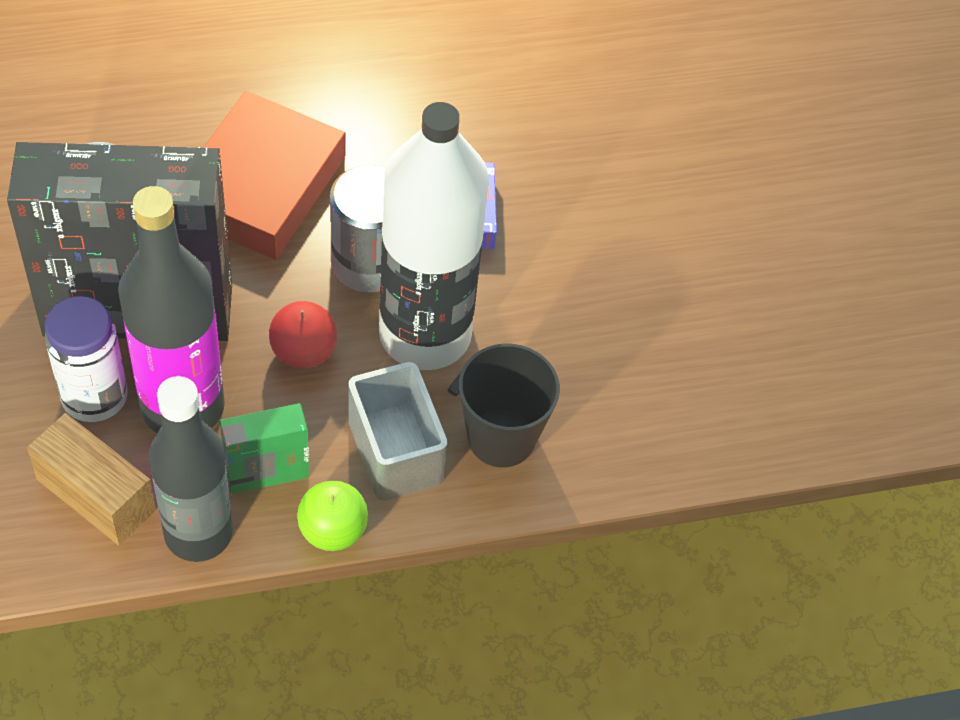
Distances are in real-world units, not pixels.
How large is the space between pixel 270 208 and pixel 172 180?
0.685ft

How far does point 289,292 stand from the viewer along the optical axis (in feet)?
5.51

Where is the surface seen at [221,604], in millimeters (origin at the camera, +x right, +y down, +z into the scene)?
(-334, 316, 2278)

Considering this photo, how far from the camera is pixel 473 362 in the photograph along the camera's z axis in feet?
5.08

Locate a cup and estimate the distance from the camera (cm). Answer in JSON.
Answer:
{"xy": [507, 401], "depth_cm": 161.1}

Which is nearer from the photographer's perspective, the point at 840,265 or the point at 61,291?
the point at 61,291

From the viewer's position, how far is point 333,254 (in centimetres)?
166.4

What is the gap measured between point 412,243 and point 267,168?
0.28 metres

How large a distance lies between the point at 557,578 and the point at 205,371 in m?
0.93

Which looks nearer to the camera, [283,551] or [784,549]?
[283,551]

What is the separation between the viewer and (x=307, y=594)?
7.525 ft

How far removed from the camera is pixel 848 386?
1.66 m

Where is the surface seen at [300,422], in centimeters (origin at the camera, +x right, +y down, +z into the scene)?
(-15.3, 5.3, 150.4)

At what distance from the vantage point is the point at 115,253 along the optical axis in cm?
152.5

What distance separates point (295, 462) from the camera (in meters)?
1.54

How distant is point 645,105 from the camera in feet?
6.02

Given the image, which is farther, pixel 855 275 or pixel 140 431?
pixel 855 275

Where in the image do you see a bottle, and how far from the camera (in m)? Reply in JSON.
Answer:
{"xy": [189, 476], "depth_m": 1.401}

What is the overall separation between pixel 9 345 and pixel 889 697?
4.070 feet
